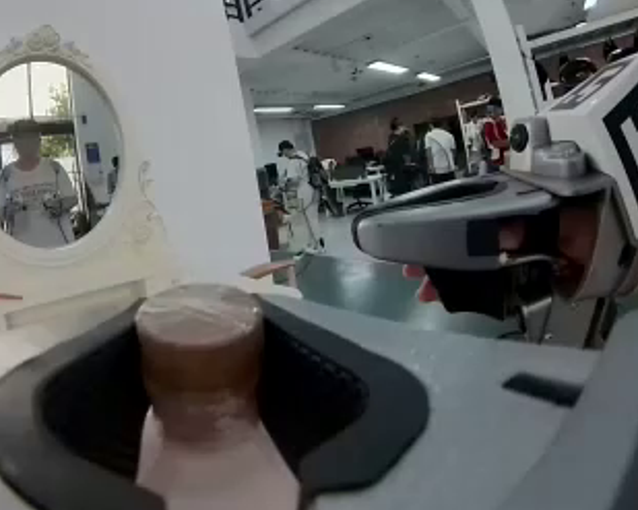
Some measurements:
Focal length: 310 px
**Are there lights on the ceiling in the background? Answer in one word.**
Yes

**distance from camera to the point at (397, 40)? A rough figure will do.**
163 in.

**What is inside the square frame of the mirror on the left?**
The mirror's frame is oval, showing a person's reflection.

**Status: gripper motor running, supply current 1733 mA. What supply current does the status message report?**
The status message reports a supply current of 1733 mA.

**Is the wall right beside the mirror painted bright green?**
No, it's white.

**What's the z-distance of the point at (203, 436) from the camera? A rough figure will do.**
4 in.

